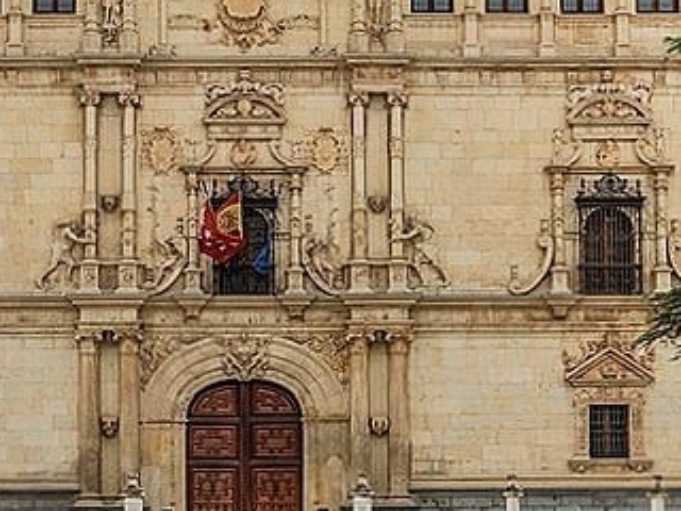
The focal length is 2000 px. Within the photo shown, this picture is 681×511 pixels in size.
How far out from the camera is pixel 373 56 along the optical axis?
1702 inches

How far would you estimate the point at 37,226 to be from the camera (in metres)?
43.2

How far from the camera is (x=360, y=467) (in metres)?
42.8

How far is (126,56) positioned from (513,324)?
10.2m

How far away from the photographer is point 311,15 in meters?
43.8

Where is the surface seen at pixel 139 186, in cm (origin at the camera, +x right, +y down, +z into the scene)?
(-438, -151, 4335)

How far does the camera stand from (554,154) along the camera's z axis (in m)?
44.0

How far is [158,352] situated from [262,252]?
3.14 meters

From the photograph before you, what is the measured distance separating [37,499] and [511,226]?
1187 cm

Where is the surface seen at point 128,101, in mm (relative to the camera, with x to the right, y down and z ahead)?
(-4594, -3350, 43156)

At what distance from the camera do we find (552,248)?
144 ft

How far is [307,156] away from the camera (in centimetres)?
4369

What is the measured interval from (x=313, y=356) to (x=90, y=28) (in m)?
8.64

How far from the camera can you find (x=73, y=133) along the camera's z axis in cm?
4336

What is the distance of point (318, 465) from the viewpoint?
4310cm

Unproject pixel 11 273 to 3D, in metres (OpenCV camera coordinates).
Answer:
(-7.15, 0.39, 43.09)

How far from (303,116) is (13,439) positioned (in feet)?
30.9

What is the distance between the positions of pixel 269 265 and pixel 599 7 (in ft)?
30.5
